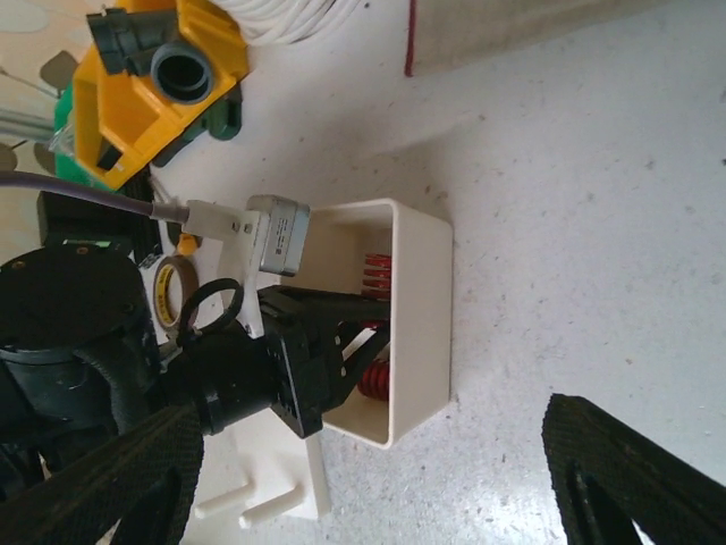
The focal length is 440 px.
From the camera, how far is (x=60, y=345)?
167mm

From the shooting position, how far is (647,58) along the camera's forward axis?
0.739 ft

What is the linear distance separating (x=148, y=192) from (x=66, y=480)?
66.2 cm

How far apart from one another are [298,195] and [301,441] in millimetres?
224

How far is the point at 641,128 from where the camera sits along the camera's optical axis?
0.227 meters

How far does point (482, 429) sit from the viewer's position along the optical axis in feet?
0.942

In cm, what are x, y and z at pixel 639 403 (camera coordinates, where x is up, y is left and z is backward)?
(-6.9, -14.5, -22.7)

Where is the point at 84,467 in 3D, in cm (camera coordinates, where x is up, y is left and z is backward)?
(-2.9, 4.1, -6.5)

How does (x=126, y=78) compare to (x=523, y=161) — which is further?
(x=126, y=78)

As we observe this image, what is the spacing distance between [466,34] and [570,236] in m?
0.148

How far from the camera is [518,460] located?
270mm

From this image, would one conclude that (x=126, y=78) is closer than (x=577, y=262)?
No

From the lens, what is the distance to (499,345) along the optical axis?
28.0cm

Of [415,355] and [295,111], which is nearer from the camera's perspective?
[415,355]

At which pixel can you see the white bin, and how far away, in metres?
(422, 329), 0.274 metres

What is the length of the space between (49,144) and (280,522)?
30.51 inches

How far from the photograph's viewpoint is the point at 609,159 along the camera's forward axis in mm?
237

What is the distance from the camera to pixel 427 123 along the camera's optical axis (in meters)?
0.320
